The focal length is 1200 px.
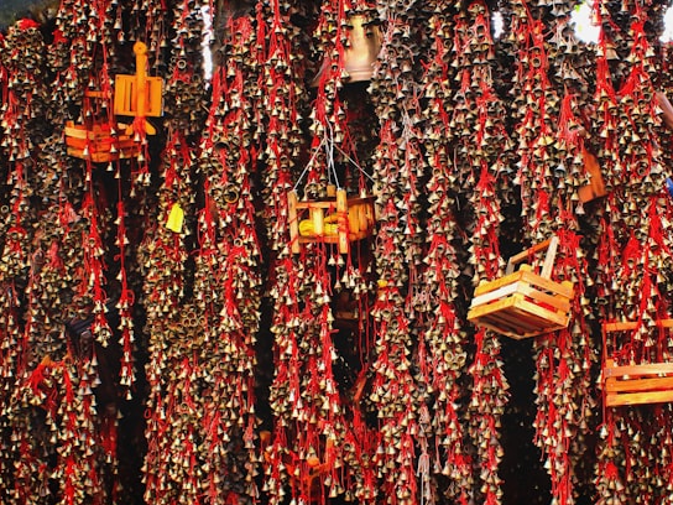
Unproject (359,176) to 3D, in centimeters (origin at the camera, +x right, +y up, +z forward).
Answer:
(9, 30, 473)

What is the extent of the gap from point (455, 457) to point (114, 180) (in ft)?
7.39

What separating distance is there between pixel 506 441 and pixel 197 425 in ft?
4.14

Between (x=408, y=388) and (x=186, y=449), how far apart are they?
101 cm

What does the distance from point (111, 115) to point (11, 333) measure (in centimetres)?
109

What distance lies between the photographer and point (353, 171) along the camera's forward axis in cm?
475

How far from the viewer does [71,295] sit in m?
5.42

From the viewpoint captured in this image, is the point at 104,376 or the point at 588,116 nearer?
the point at 588,116

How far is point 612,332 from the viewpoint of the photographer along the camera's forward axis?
13.6ft

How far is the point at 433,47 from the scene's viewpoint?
4.45m

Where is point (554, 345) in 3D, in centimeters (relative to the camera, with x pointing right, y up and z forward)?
(76, -32, 419)

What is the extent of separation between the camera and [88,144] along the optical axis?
5.26m

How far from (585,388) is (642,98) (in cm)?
102

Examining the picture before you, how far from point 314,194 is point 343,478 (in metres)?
1.11

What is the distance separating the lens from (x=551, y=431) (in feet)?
13.6

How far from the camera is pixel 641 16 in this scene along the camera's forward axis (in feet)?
13.7

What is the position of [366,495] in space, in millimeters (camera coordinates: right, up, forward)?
(114, -902, 4523)

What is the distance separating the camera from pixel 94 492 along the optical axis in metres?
5.37

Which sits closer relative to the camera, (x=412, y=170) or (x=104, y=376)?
(x=412, y=170)

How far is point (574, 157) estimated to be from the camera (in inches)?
162

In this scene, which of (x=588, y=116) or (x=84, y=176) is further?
(x=84, y=176)
